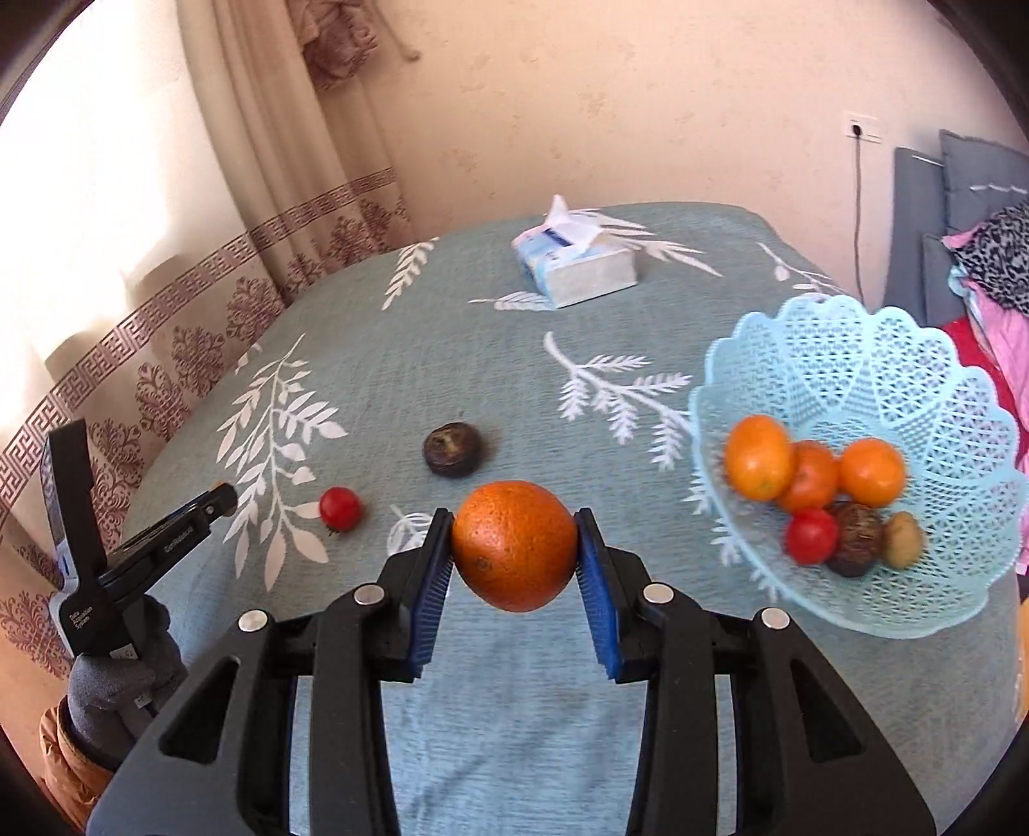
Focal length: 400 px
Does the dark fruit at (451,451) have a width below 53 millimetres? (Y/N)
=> Y
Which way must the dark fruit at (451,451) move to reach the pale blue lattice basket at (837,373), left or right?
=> right
